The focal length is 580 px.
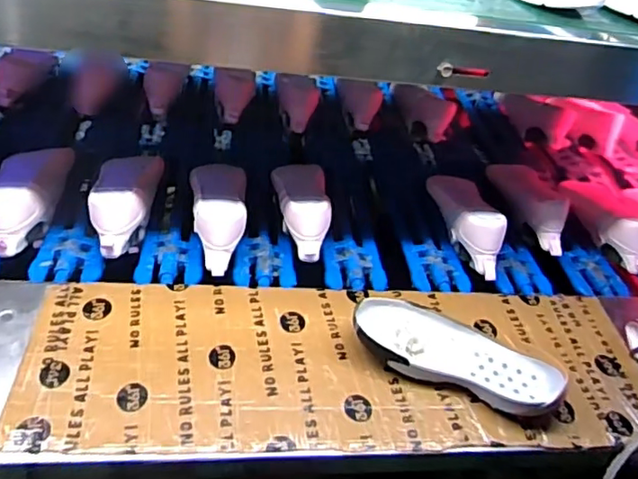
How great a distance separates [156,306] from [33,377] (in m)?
0.15

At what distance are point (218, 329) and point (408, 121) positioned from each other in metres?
0.69

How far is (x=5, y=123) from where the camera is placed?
107.1 cm

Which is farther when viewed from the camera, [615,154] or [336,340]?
[615,154]

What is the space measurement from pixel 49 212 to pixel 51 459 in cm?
38.9

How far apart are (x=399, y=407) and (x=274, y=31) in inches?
32.98

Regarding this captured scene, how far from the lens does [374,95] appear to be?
1.19 meters

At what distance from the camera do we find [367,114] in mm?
1174

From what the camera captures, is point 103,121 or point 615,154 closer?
point 103,121

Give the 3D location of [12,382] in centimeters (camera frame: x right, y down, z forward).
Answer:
(-32.7, 14.8, 65.0)

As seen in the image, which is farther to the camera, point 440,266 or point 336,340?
point 440,266

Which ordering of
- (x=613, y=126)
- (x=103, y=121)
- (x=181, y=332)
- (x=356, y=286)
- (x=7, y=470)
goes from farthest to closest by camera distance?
(x=613, y=126) → (x=103, y=121) → (x=356, y=286) → (x=181, y=332) → (x=7, y=470)

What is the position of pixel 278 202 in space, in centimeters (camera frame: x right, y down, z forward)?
(-6.4, -6.2, 91.5)

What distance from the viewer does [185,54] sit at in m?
1.28

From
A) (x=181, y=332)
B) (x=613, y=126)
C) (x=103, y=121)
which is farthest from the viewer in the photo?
(x=613, y=126)

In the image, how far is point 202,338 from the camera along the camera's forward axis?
0.72 m

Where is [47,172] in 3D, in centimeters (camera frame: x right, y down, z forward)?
(-39.8, -10.1, 84.9)

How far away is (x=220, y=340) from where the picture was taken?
2.383 ft

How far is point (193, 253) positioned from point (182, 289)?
0.11 m

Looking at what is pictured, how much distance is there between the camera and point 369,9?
0.67 m

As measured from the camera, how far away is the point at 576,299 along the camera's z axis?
83.4 cm

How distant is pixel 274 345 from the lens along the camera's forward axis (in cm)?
73.4

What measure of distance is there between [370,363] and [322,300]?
110 mm
